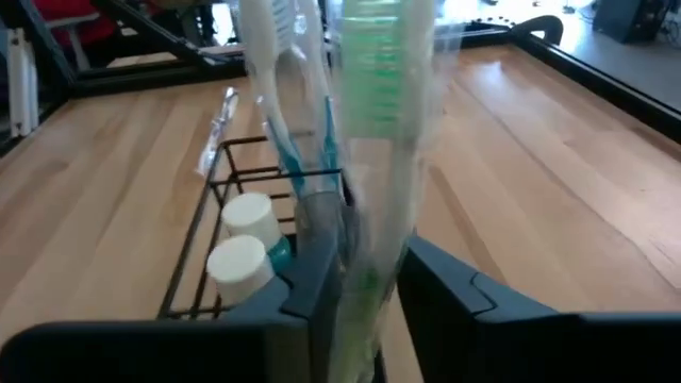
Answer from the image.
How far am I from the wrapped green toothbrush located at (382, 127), measured at the fingertips?
Answer: about 4.0cm
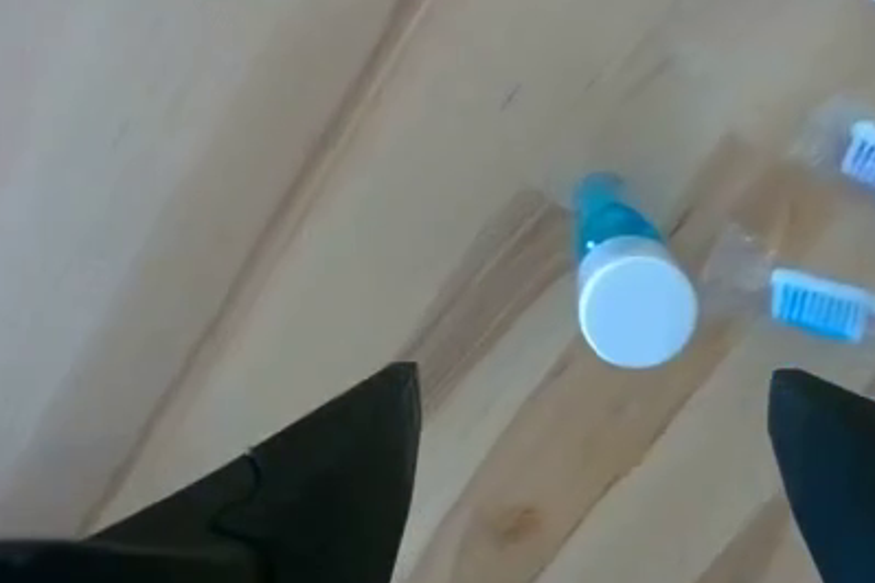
How far am I from the white cap located at (637, 303), measured at the fingertips?
Answer: about 2.7cm
